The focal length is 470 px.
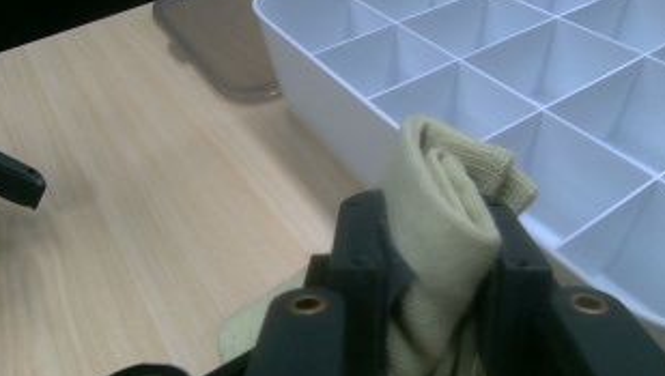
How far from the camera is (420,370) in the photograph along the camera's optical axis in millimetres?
84

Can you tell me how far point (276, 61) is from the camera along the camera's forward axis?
0.298 m

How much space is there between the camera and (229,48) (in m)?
0.415

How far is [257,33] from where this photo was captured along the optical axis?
0.427m

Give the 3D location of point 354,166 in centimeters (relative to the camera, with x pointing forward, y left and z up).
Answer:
(27.2, -1.3, 1.2)

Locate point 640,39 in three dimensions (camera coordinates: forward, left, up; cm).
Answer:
(30.8, -21.5, 10.4)

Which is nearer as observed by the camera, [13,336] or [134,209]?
[13,336]

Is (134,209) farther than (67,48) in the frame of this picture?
No

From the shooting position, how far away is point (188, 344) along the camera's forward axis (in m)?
0.224

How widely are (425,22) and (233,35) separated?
19.4 cm

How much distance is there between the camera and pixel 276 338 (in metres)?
0.062

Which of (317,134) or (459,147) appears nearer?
(459,147)

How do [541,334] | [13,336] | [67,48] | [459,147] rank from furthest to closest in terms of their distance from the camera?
[67,48] → [13,336] → [459,147] → [541,334]

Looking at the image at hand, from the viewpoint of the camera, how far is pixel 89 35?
0.470 meters

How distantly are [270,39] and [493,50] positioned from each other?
134mm

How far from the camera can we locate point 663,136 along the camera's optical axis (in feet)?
0.809

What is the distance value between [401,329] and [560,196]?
0.594ft

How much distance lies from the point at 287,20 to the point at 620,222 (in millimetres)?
240

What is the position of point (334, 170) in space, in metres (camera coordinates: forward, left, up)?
(0.293, -0.002, 0.011)

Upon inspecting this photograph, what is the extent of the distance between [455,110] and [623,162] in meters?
0.109

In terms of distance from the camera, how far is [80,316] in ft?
0.802

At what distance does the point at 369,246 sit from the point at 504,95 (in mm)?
188

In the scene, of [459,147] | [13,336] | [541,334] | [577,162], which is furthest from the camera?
[13,336]
